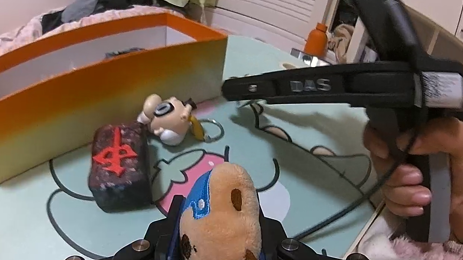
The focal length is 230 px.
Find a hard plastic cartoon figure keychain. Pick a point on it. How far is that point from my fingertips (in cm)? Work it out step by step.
Where the fingertips would meet: at (213, 202), depth ≈ 13.1 cm
Hard plastic cartoon figure keychain: at (168, 119), depth ≈ 16.1 cm
Ahead = object depth − fingertip depth = 16.1 − 13.1 = 3.0 cm
Right of the fingertips ≈ -3.2 cm
Down from the fingertips ≈ -5.2 cm
Total distance = √(ahead² + right² + down²) = √(3.0² + (-3.2)² + (-5.2)²) = 6.8 cm
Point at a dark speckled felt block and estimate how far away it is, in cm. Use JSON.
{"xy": [118, 182], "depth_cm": 11.8}
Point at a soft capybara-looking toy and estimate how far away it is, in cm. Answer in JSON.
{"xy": [219, 227], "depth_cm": 7.8}
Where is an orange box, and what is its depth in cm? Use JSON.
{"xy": [38, 102], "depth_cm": 11.7}
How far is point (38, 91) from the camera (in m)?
0.113
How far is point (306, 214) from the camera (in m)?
0.144
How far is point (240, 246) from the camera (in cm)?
7.4
